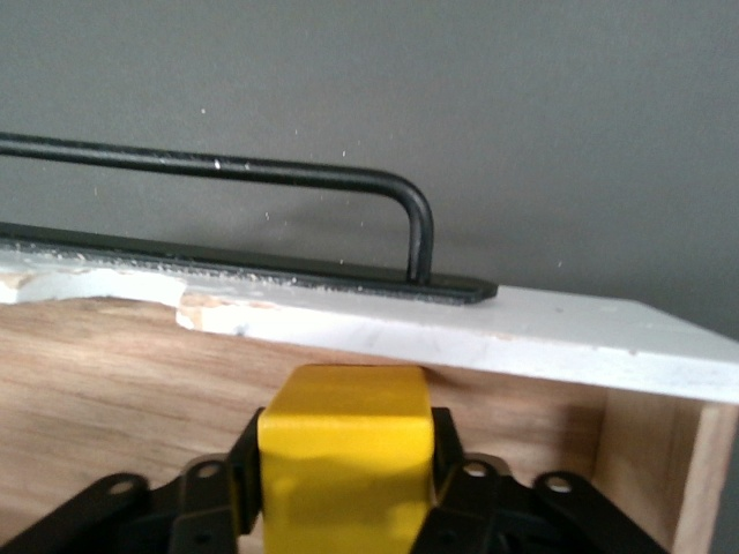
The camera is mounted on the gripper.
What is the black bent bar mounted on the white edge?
It is a handle.
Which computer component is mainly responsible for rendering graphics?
The GPU
Depth reading at the point at (308, 376)?
5.9 inches
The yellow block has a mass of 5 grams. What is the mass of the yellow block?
The yellow block has a mass of 5 grams.
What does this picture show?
A robot gripper holds a yellow block by an open wooden drawer with a chipped white front and a black handle, against a grey background.
what depth is the smooth yellow block at (344, 461) at
4.7 inches
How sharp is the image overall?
Slightly soft and grainy
